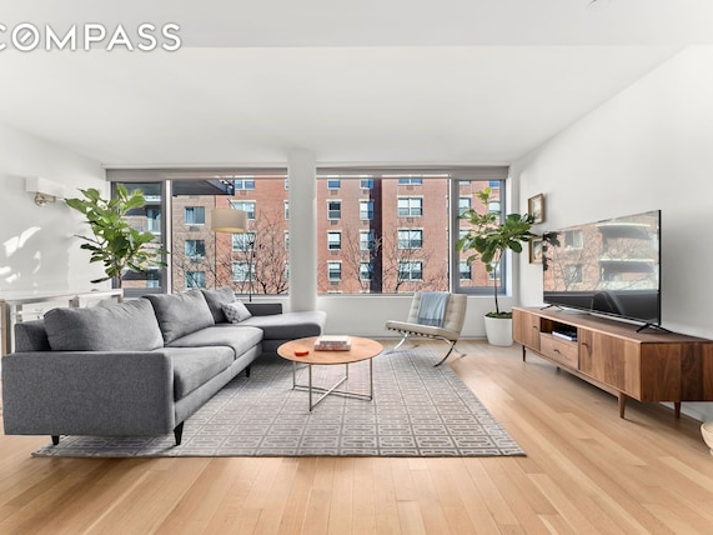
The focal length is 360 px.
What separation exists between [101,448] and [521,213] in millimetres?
5369

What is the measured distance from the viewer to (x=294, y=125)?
13.1ft

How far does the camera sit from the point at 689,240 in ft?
8.47

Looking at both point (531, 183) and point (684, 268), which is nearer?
point (684, 268)

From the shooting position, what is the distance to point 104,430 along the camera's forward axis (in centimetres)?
206

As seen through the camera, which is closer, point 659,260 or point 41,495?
point 41,495

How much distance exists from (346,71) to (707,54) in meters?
2.53

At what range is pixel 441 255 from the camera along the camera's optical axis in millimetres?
5614

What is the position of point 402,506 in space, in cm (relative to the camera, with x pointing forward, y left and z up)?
(164, -21, -110)

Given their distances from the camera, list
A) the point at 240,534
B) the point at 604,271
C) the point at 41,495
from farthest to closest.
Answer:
the point at 604,271 > the point at 41,495 > the point at 240,534

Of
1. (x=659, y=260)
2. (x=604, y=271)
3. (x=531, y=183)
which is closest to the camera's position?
(x=659, y=260)

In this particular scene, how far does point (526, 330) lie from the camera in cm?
390

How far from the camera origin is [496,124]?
13.0ft

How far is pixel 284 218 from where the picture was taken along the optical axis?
5651 mm

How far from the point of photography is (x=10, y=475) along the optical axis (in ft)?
6.33

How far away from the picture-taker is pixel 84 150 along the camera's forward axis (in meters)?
4.86

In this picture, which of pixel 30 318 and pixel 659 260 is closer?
pixel 659 260

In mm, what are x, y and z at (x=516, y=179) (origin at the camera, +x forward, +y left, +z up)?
(5272, -2371, 1306)

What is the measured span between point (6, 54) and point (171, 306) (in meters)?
2.20

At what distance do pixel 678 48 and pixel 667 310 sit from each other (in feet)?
6.38

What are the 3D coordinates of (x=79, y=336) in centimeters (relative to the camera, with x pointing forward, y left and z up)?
(218, 169, -42)

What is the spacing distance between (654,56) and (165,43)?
3.44 meters

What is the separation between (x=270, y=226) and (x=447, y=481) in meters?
4.58
